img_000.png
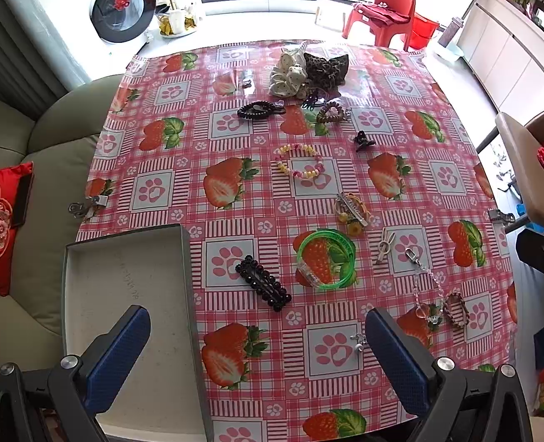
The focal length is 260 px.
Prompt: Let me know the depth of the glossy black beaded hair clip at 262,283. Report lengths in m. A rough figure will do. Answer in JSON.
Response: {"estimate_m": 0.31}

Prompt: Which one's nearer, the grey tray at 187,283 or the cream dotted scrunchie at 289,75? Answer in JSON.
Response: {"estimate": "grey tray"}

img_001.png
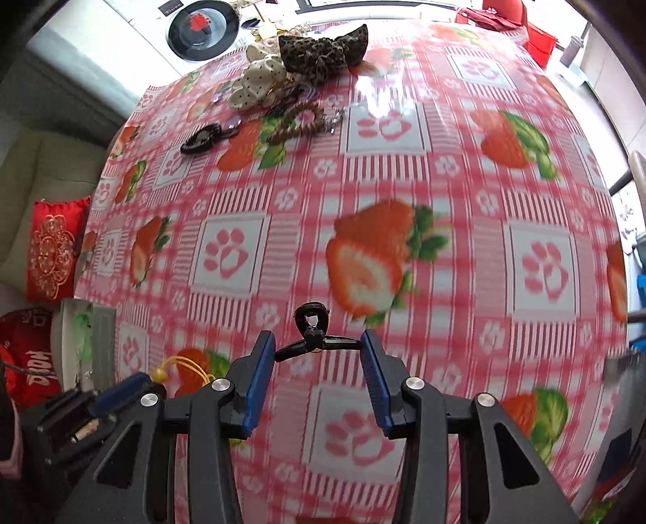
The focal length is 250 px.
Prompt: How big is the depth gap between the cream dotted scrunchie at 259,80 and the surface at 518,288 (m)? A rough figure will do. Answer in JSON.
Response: {"estimate_m": 0.09}

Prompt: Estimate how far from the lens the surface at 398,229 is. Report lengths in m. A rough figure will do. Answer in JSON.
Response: {"estimate_m": 0.16}

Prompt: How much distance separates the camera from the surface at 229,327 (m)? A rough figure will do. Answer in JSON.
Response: {"estimate_m": 0.18}

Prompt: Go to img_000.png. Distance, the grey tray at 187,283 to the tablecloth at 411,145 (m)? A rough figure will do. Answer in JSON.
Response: {"estimate_m": 0.43}

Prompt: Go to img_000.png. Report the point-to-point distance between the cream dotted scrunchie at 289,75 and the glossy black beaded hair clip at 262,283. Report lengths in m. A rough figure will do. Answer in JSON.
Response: {"estimate_m": 0.36}

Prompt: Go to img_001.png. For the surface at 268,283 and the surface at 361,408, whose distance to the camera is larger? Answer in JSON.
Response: {"estimate": "surface at 268,283"}

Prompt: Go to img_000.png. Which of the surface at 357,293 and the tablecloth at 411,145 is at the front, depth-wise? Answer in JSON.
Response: {"estimate": "surface at 357,293"}

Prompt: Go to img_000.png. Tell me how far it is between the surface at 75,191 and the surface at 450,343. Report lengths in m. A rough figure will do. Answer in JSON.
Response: {"estimate_m": 0.79}

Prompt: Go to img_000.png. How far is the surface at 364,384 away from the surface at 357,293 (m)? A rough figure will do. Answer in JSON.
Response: {"estimate_m": 0.12}

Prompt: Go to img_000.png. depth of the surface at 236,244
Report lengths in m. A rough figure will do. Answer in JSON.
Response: {"estimate_m": 0.34}

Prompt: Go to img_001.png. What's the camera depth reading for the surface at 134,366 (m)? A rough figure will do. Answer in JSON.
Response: {"estimate_m": 0.21}

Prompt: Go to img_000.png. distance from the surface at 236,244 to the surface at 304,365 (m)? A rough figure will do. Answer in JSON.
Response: {"estimate_m": 0.18}

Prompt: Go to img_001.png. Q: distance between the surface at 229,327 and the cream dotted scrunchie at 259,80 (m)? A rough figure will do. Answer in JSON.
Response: {"estimate_m": 0.26}

